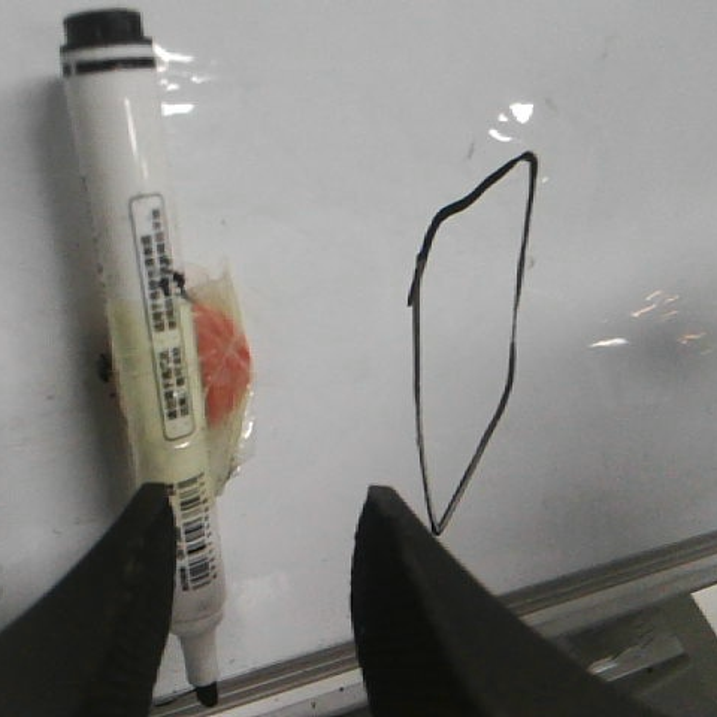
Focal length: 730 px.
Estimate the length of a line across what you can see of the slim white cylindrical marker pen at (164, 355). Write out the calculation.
Physical size ≈ 1.5 cm
Endpoints: (112, 363), (195, 351)
Size in the image = sqrt((195 - 112)^2 + (363 - 351)^2) = 84 px
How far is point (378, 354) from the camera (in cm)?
18.4
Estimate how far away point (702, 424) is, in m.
0.249
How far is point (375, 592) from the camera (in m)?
0.111
